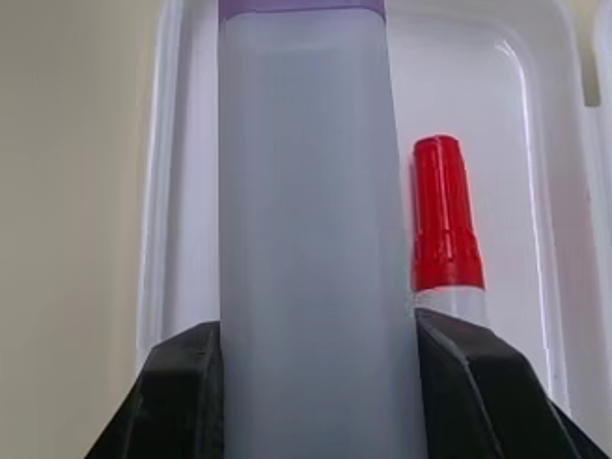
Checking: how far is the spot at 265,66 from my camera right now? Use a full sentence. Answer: The distance from the camera to the spot at 265,66 is 10 centimetres.
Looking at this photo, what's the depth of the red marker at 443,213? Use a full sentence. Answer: The distance from the camera to the red marker at 443,213 is 15 centimetres.
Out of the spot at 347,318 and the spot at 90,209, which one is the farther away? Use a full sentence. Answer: Between the spot at 347,318 and the spot at 90,209, the greater distance from the camera belongs to the spot at 90,209.
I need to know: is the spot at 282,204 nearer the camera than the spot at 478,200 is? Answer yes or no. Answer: Yes
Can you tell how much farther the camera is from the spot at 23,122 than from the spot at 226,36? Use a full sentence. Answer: The camera's distance to the spot at 23,122 is greater than its distance to the spot at 226,36 by 4 centimetres.
